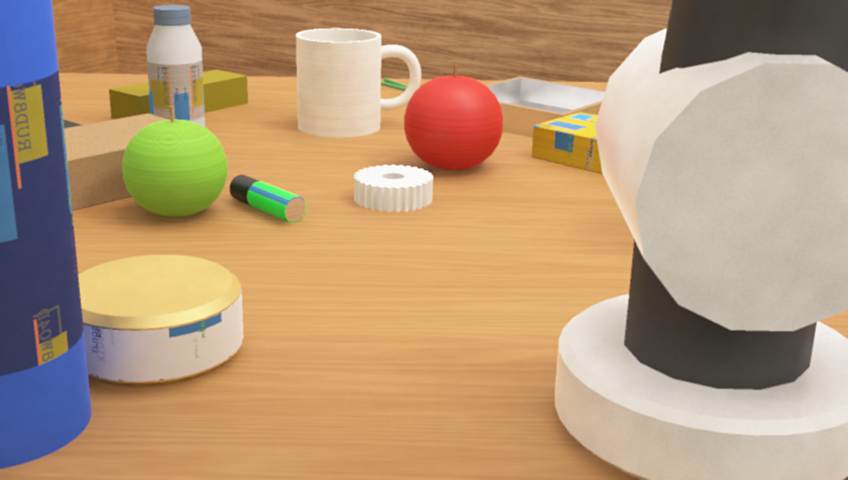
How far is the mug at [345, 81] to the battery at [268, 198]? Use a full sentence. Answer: The actual distance between the mug at [345, 81] and the battery at [268, 198] is close to 22.4 cm.
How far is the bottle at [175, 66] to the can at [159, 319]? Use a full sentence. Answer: The actual distance between the bottle at [175, 66] and the can at [159, 319] is close to 44.7 cm.
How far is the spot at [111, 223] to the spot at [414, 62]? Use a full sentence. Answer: The actual distance between the spot at [111, 223] and the spot at [414, 62] is close to 34.4 cm.
